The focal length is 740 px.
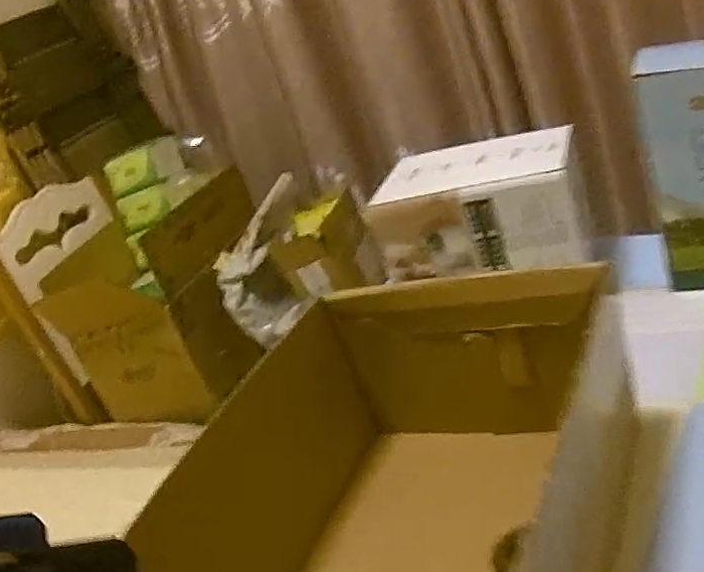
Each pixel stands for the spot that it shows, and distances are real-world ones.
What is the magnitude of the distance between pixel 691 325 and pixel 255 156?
4.949ft

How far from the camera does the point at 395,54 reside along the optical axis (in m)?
1.652

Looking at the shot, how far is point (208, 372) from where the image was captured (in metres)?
1.310

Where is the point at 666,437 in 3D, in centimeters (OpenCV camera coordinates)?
(21.1, 9.8, 46.6)

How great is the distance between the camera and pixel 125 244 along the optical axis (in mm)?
1566

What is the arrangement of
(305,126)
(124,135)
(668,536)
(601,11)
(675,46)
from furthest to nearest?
1. (124,135)
2. (305,126)
3. (601,11)
4. (675,46)
5. (668,536)

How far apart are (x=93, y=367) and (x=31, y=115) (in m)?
0.763

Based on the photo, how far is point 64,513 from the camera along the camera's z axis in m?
1.230

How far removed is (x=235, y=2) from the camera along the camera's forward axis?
1764mm

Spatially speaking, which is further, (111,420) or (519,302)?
(111,420)

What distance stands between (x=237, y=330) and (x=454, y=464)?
93.7cm

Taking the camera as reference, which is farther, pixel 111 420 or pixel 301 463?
pixel 111 420

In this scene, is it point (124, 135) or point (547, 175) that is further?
point (124, 135)

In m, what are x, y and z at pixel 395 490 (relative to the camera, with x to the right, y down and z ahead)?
(0.030, 0.145, 0.519)

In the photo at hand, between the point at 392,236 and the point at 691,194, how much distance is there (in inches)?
10.41

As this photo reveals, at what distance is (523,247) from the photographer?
0.647 metres

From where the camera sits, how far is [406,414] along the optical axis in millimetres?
564

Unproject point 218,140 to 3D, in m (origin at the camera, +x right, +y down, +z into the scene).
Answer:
(-0.362, -0.398, 1.990)

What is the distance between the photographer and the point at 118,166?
60.49 inches

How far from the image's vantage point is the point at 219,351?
1351 mm

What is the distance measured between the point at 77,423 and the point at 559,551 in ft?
4.572

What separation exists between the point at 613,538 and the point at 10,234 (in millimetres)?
1383

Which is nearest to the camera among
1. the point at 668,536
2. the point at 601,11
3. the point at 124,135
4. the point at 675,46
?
the point at 668,536
